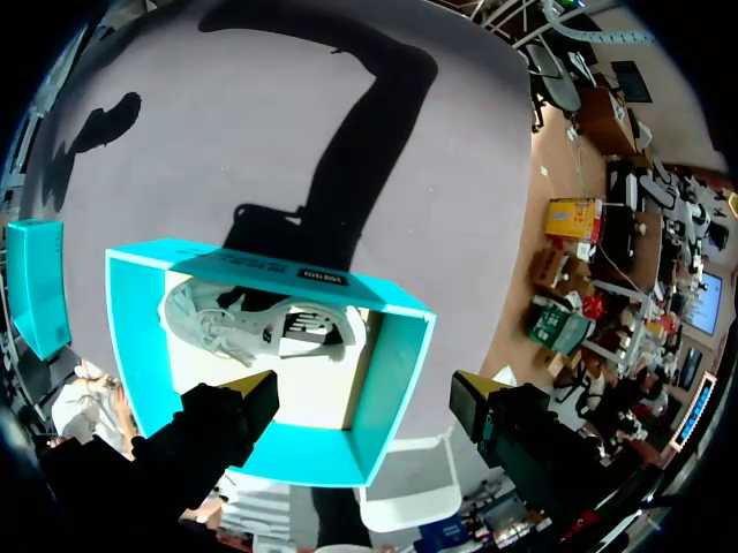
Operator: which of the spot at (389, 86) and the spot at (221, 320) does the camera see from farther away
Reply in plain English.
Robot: The farther one is the spot at (389, 86).
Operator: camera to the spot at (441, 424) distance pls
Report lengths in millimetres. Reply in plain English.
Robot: It's 456 mm away.
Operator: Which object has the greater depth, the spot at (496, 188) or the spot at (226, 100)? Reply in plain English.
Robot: The spot at (496, 188) lies farther out.
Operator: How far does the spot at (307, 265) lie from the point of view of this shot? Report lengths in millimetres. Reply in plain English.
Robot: Roughly 320 mm.
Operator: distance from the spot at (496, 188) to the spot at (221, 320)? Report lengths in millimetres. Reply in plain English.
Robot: Close to 460 mm.
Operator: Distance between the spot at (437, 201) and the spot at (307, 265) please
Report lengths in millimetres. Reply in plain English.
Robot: It's about 216 mm.
